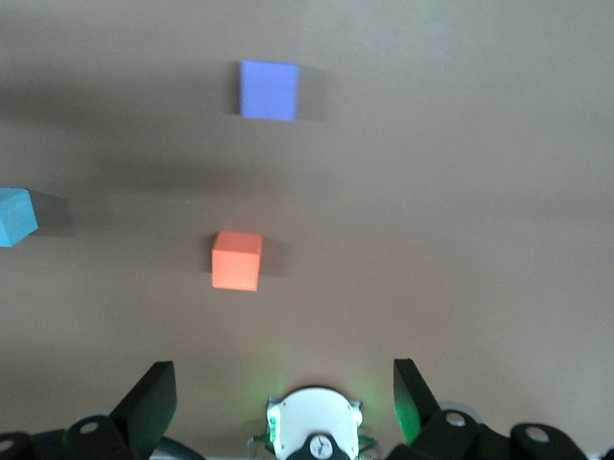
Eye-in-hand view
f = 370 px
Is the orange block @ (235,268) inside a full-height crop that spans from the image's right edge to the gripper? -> No
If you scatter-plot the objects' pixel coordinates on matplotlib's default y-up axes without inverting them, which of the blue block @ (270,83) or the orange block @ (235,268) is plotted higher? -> The orange block
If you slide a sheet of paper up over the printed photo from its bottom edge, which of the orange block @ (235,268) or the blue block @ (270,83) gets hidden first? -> The orange block
